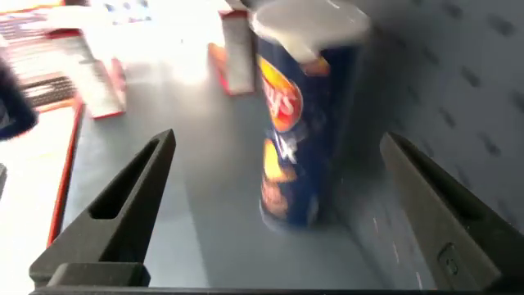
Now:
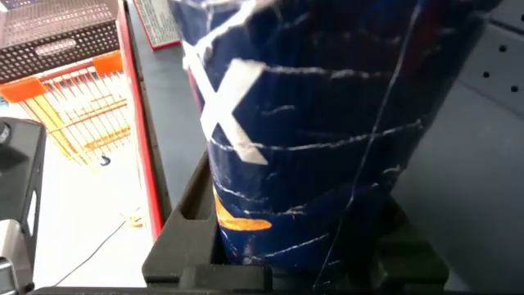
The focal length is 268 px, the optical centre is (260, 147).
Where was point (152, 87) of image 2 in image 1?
[82, 155]
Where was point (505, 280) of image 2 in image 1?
out of view
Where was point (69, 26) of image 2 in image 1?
[46, 72]
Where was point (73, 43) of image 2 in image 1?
[48, 87]
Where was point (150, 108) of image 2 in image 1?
[72, 177]
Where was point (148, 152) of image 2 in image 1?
[57, 218]
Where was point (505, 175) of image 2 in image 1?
[306, 257]
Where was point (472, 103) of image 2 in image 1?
hidden
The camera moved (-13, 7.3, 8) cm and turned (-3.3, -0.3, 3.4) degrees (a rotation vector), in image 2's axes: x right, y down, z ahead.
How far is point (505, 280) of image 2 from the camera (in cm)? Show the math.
In image 1: out of view, so can't triangulate
Depth ≈ 15.2 cm
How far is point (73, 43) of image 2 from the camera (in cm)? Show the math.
In image 1: (48, 87)
Lens distortion: small
Corrected for the turn = (48, 87) rotated by (3.3, 0.3, -3.4) degrees = (44, 84)
Shift in y = 84 - 43 = 41 px
Pixels from centre = 84 - 147 = -63 px
Depth = (focal length * move down - pixels from centre * move ahead) / shift = (268 * 7.3 - (-63) * 8) / 41 = (1956.4 - (-504)) / 41 = 2460.4 / 41 = 60.0 cm
